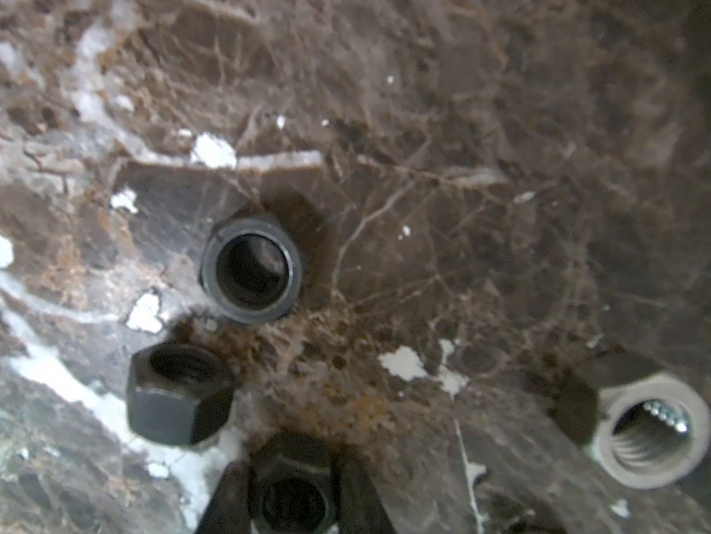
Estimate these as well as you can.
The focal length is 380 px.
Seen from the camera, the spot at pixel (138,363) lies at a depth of 7.1 cm.
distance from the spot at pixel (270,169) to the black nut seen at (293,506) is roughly 7.6 cm
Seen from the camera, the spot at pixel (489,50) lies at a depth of 8.3 cm.
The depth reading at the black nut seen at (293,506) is 9.2 cm.
